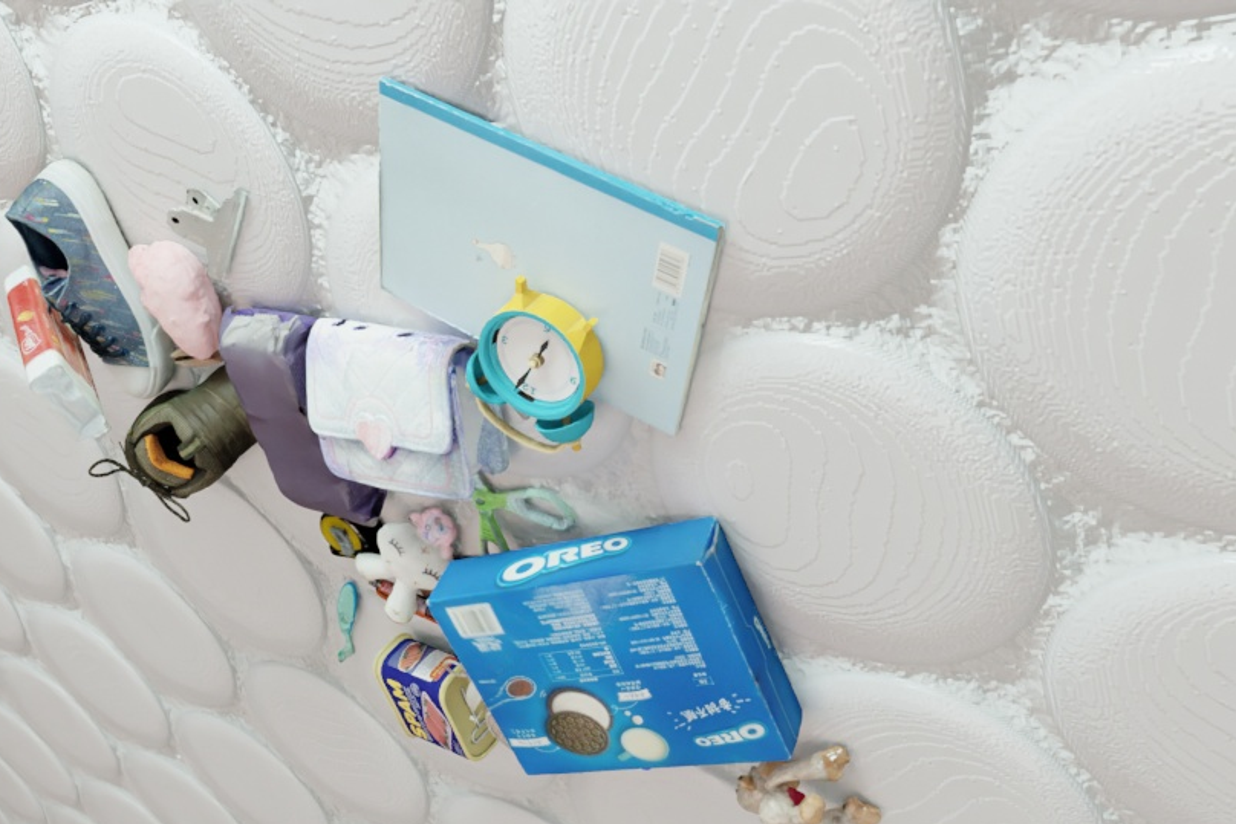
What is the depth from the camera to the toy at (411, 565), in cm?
122.4
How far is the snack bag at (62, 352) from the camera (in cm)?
126.4
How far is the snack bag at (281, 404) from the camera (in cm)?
118.6
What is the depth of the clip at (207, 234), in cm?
111.2
